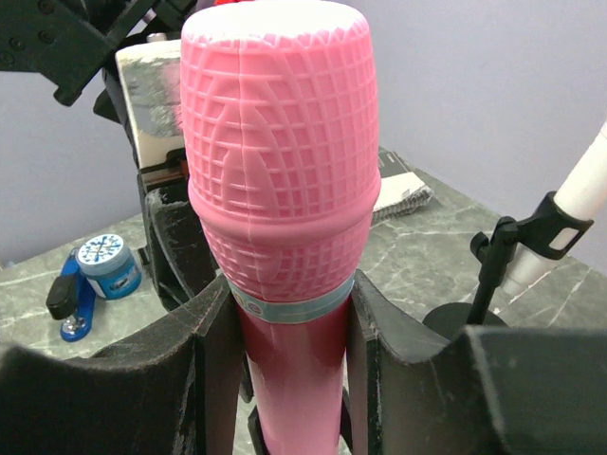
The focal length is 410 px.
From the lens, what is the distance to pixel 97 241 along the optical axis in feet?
1.864

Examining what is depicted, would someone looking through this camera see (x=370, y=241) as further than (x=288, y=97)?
Yes

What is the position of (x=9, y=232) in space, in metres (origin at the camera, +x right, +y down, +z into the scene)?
(-0.458, 0.008, 0.651)

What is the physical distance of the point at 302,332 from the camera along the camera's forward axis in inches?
4.20

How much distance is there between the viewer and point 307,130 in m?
0.074

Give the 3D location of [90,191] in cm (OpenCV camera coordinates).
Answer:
(-34.8, -6.0, 68.1)

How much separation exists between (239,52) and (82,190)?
0.698 metres

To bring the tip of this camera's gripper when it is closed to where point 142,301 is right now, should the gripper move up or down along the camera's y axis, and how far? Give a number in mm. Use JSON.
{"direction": "down", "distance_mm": 85}

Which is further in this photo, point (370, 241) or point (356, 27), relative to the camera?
point (370, 241)

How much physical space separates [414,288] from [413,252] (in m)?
0.069

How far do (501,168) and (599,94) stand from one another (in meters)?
0.176

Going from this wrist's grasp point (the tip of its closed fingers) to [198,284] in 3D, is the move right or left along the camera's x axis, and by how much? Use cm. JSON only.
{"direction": "left", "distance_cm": 4.4}

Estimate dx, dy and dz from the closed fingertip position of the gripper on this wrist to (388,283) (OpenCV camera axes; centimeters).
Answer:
(11.9, 6.0, 41.5)

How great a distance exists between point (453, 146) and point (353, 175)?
66.9 cm

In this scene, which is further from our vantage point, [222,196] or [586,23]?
[586,23]

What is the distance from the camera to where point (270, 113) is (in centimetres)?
7.1

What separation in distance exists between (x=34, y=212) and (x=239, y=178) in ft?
2.316

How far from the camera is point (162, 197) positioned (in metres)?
0.169

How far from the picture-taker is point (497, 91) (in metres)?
0.582

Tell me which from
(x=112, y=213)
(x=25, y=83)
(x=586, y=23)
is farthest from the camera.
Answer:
(x=112, y=213)

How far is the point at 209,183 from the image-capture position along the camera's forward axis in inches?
3.26

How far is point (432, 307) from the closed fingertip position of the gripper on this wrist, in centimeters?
42.4

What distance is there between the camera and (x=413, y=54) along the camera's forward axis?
0.688 metres

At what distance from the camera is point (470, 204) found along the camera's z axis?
681mm

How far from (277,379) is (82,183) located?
65.8 cm

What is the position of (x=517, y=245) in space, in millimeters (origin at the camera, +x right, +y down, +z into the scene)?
(197, 16, 372)

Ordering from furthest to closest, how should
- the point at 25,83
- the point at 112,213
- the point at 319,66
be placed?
the point at 112,213
the point at 25,83
the point at 319,66
